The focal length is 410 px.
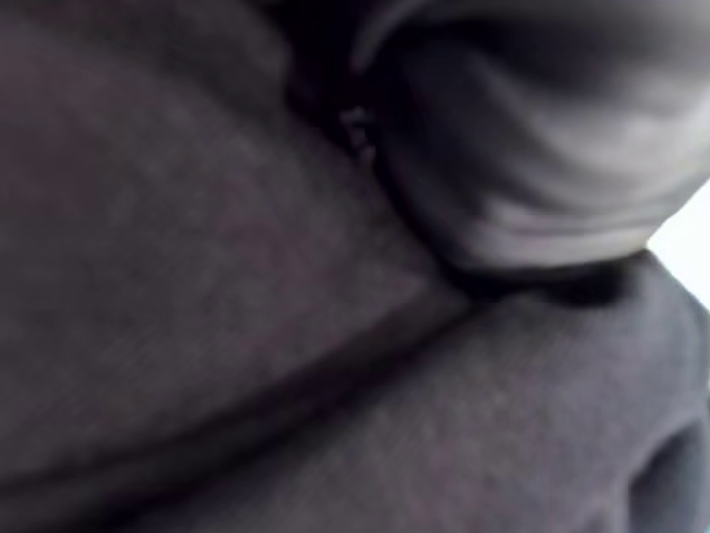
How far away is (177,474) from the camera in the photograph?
0.048m

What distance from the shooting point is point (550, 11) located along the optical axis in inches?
1.53

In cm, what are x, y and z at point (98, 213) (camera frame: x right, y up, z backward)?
(-2.9, 0.6, -5.0)

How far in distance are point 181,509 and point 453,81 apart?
0.057 metres

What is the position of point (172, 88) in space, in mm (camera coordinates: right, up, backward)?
(-22, 22, -54)

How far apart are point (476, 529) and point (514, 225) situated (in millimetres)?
41

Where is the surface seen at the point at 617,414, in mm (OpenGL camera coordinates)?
(40, -22, -60)

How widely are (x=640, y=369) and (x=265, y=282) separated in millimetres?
59

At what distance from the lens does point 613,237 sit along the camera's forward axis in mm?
63

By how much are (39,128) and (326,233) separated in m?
0.034

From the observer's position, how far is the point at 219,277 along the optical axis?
53 mm

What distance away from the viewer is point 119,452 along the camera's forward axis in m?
0.046

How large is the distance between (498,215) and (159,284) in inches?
1.81

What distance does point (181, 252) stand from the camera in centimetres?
5.2

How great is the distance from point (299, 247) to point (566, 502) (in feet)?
0.164

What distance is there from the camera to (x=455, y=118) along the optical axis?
5.2 centimetres

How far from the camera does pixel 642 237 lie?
0.065m

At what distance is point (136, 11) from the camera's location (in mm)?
53
